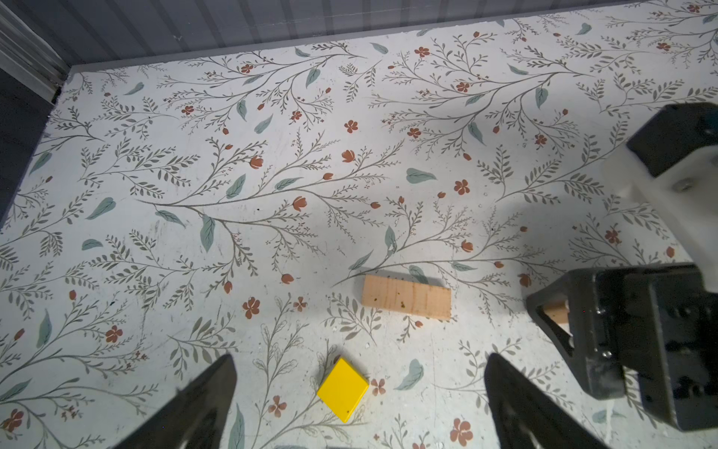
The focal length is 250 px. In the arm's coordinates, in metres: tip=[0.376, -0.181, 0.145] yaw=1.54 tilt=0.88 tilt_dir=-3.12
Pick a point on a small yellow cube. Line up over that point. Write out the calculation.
Small yellow cube: pixel (342, 390)
Going straight down, the gripper lands at: (366, 356)
Offset right in the image ≈ -0.018 m
Offset up in the image ≈ -0.022 m
Image right, in the arm's axes = (cos(yaw), sin(yaw)) = (cos(1.54), sin(1.54)) = (0.031, 1.000)
Image up, in the arm's axes = (-sin(yaw), cos(yaw)) = (-1.000, 0.031)
Move = offset right × image right + offset up × image up = -0.018 × (0.031, 1.000) + (-0.022) × (-1.000, 0.031) = (0.021, -0.019) m
New position = tip + move = (0.376, -0.181) + (0.021, -0.019) = (0.397, -0.200) m
Distance to move = √(0.021² + (-0.019)²) = 0.028 m
Lined up before the move (within 0.02 m)? 0.028 ≥ 0.02, so no
